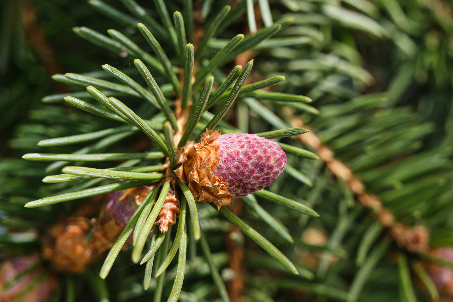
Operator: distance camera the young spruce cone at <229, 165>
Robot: 2.6 inches
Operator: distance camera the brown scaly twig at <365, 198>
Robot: 4.1 inches
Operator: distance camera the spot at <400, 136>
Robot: 4.1 inches
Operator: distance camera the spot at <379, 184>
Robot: 4.2 inches
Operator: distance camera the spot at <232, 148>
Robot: 2.6 inches
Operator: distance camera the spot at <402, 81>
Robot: 4.7 inches
